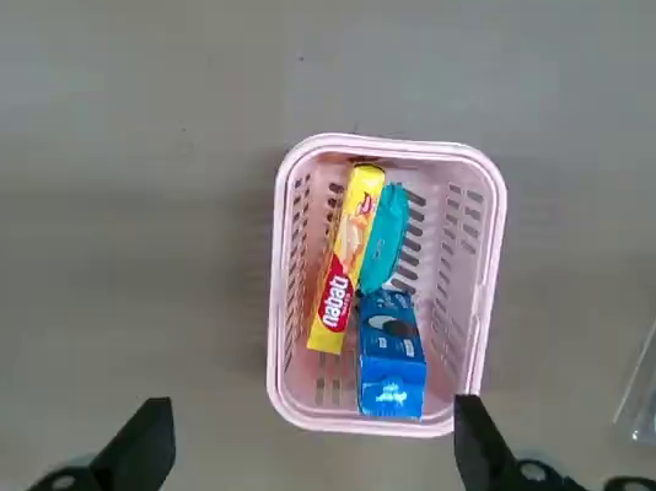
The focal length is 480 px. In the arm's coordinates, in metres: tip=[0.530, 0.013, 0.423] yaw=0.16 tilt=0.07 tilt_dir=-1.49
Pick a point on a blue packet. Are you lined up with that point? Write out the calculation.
Blue packet: at (388, 366)
Spot straight below the gripper: (338, 228)
Offset right in the picture ≈ 0.043 m
Offset up in the picture ≈ -0.108 m
Picture right, in the arm's axes = (cos(yaw), sin(yaw)) = (cos(0.16), sin(0.16)) = (0.987, 0.159)
Picture up, in the arm's axes = (-sin(yaw), cos(yaw)) = (-0.159, 0.987)
Move = offset right × picture right + offset up × picture up = 0.043 × (0.987, 0.159) + (-0.108) × (-0.159, 0.987) = (0.060, -0.100) m
Target = tip + move = (0.530, 0.013) + (0.060, -0.100) = (0.590, -0.087) m
Length of the move = √(0.060² + (-0.100)²) = 0.117 m
Lined up (within 0.02 m)? 0.117 ≥ 0.02, so no
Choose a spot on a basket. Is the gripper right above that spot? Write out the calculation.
Basket: at (381, 146)
Spot straight below the gripper: (338, 228)
Offset right in the picture ≈ 0.038 m
Offset up in the picture ≈ 0.080 m
Picture right, in the arm's axes = (cos(yaw), sin(yaw)) = (cos(0.16), sin(0.16)) = (0.987, 0.159)
Picture up, in the arm's axes = (-sin(yaw), cos(yaw)) = (-0.159, 0.987)
Move = offset right × picture right + offset up × picture up = 0.038 × (0.987, 0.159) + 0.080 × (-0.159, 0.987) = (0.025, 0.085) m
Target = tip + move = (0.530, 0.013) + (0.025, 0.085) = (0.555, 0.098) m
Length of the move = √(0.025² + 0.085²) = 0.089 m
Lined up (within 0.02 m)? 0.089 ≥ 0.02, so no
